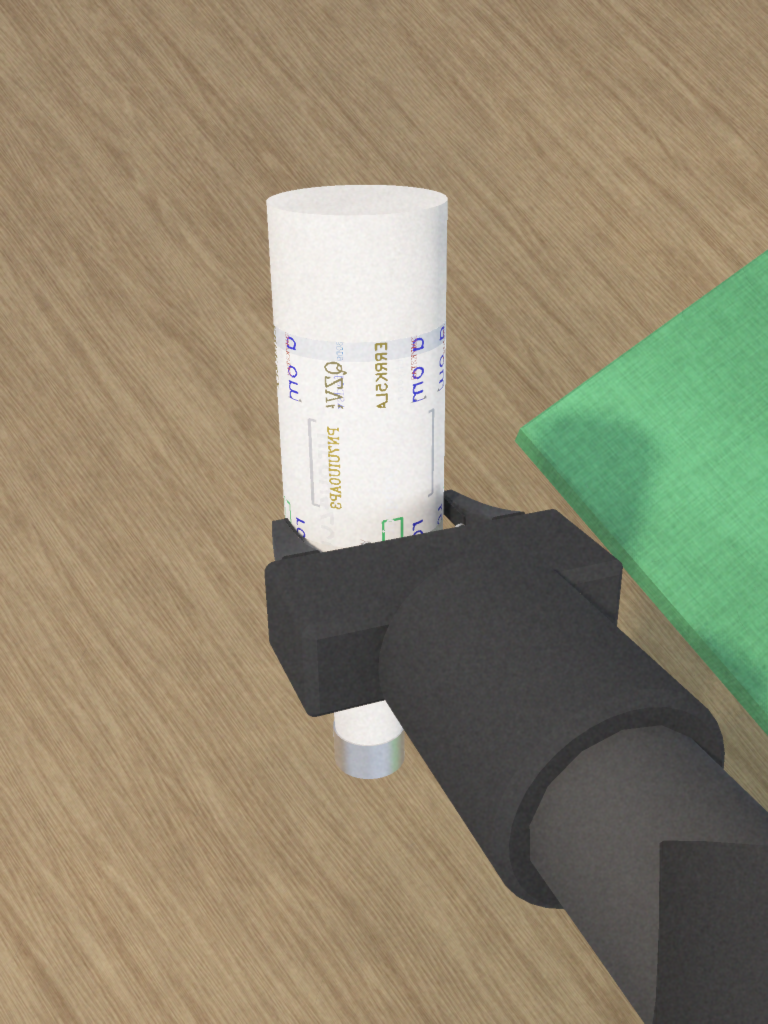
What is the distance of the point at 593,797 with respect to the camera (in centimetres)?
22.8

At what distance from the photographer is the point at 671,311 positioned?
187.3cm

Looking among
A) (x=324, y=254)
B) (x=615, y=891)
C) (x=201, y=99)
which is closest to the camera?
(x=615, y=891)

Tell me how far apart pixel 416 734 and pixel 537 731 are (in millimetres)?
52

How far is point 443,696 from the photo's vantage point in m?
0.268

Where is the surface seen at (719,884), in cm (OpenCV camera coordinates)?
(5.9, 6.5, 18.5)

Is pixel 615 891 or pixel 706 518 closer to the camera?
pixel 615 891

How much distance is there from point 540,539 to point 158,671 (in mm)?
1366

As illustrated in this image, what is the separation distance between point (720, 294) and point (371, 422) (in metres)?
0.592

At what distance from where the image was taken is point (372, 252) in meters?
0.327

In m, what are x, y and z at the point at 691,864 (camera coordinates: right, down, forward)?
(0.056, 0.064, 0.192)

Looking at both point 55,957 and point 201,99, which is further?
point 201,99

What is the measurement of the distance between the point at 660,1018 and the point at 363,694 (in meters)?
0.137

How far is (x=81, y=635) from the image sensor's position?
1.639 metres

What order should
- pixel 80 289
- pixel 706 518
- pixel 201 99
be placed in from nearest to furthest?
pixel 706 518
pixel 80 289
pixel 201 99

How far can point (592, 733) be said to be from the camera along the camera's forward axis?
23.6cm

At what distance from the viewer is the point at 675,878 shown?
0.196 metres

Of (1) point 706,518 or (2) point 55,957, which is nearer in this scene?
(1) point 706,518

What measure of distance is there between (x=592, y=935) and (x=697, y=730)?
0.182 feet

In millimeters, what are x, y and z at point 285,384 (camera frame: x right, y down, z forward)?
(-34, -44, 360)

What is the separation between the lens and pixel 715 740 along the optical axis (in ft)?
0.829

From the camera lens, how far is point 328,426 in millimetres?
354

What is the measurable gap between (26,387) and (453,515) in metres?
1.523
